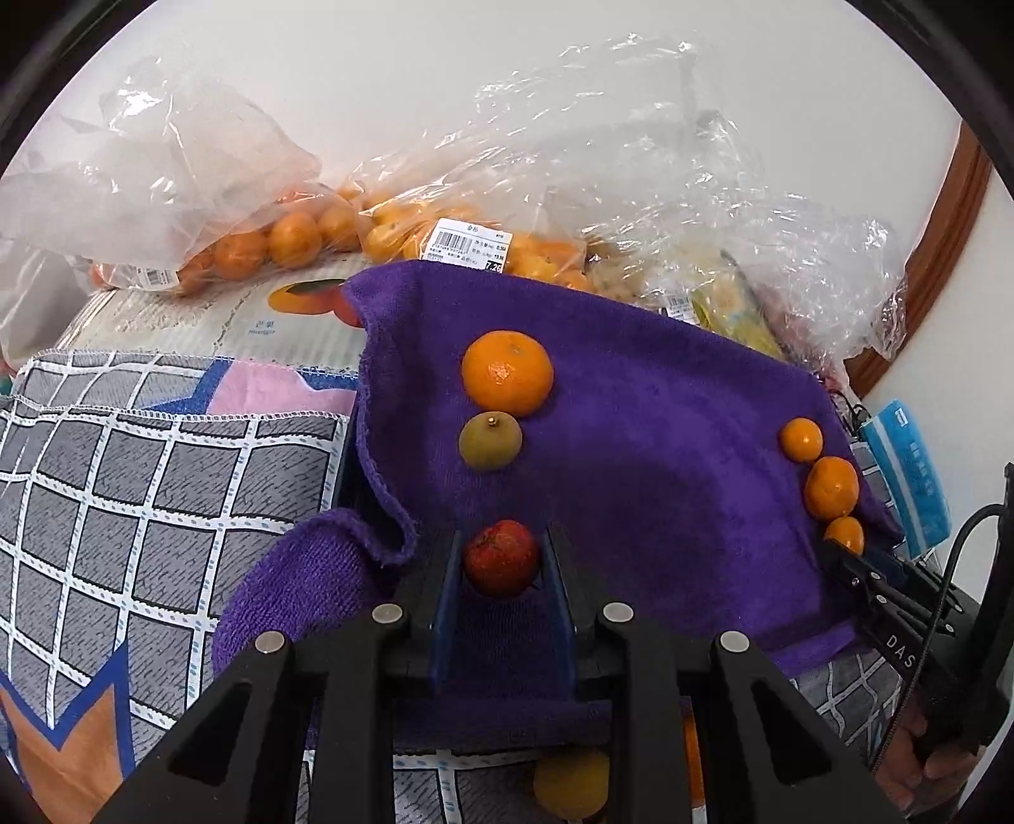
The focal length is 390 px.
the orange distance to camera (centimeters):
16.2
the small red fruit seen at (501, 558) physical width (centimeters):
2.2
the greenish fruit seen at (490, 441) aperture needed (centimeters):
2.5
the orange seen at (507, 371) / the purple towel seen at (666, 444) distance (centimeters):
9.8
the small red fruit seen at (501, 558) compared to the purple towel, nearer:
small red fruit
